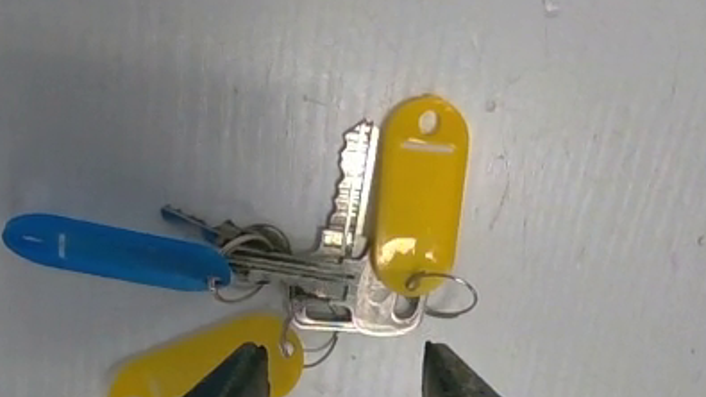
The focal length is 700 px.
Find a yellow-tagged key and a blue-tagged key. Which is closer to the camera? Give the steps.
Yellow-tagged key: pixel (424, 147), depth ≈ 16.9 cm
Blue-tagged key: pixel (50, 240), depth ≈ 14.7 cm
Comparison: 14.7 < 16.9
Closer: blue-tagged key
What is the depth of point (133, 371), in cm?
16.8
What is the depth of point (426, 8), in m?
0.163
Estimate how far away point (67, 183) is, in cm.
15.5
